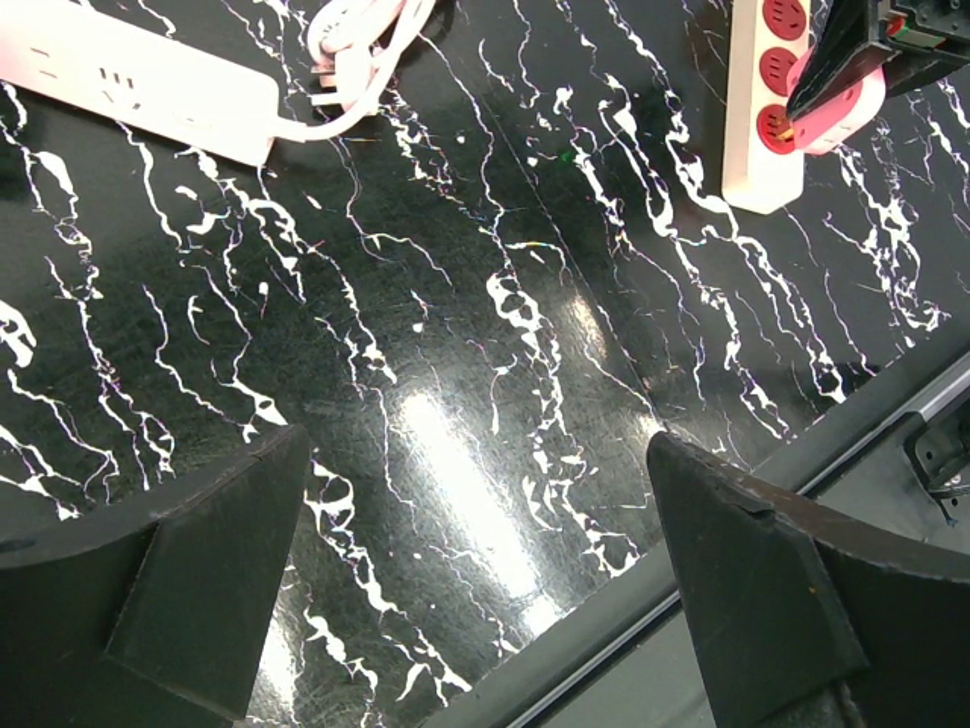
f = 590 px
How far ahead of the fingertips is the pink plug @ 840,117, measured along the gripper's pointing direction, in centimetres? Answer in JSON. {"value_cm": 25.9}
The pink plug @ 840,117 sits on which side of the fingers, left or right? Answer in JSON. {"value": "right"}
